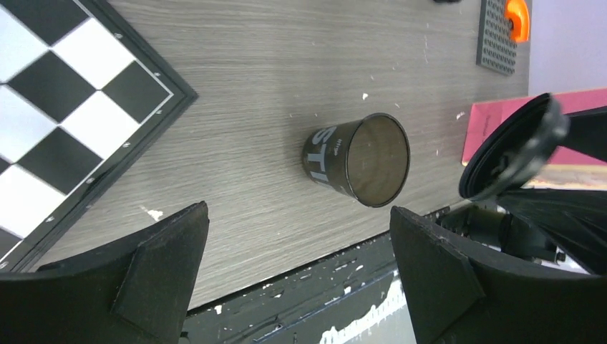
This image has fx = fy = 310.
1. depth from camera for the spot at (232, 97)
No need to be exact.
298 mm.
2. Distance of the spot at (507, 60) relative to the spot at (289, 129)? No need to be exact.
509 mm.
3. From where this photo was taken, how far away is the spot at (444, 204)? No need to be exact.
528 mm.
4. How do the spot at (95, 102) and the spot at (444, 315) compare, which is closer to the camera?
The spot at (444, 315).
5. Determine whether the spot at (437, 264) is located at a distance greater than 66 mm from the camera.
Yes.
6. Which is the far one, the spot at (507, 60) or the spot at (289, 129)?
The spot at (507, 60).
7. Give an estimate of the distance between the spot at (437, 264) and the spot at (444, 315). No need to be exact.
15 mm.
